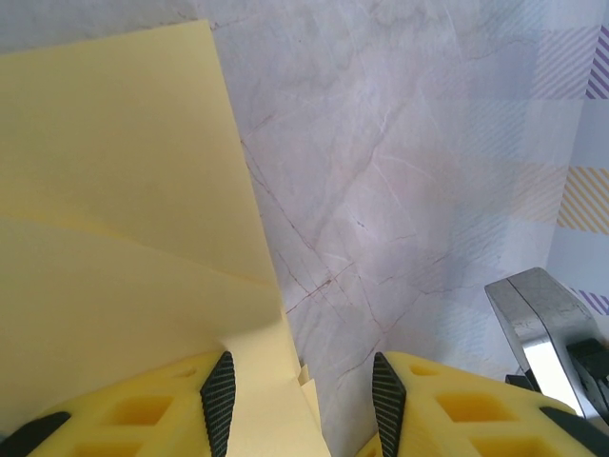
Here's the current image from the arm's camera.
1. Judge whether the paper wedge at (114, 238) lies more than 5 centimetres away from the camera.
yes
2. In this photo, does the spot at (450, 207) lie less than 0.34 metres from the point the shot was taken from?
yes
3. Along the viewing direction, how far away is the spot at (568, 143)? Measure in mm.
Looks like 424 millimetres.
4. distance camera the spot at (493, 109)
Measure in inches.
8.2 inches, roughly.
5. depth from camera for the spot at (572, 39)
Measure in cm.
The spot at (572, 39) sits about 32.0 centimetres away.
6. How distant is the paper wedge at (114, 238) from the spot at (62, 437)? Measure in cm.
Around 3.2 centimetres.
